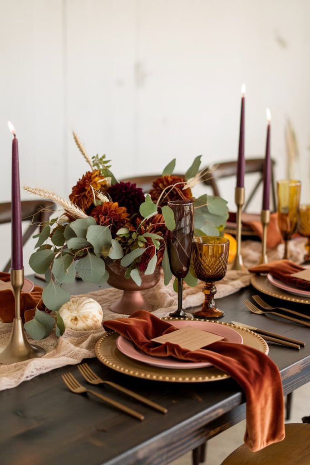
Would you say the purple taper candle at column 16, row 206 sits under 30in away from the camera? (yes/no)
no
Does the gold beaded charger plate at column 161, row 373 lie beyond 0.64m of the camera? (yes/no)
yes
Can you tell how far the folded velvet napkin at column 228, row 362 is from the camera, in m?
about 1.55m
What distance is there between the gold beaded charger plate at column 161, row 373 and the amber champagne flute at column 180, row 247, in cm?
about 37cm
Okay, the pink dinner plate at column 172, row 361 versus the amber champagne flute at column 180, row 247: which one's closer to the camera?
the pink dinner plate
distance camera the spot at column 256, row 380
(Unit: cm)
about 153cm
